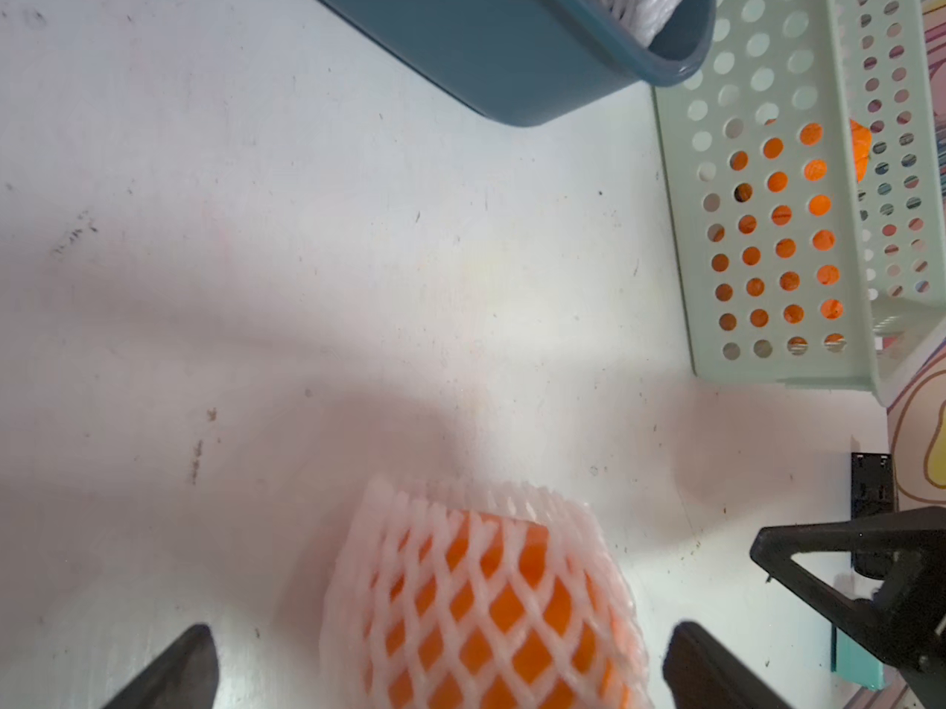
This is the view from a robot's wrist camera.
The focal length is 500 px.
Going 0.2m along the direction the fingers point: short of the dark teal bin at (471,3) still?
No.
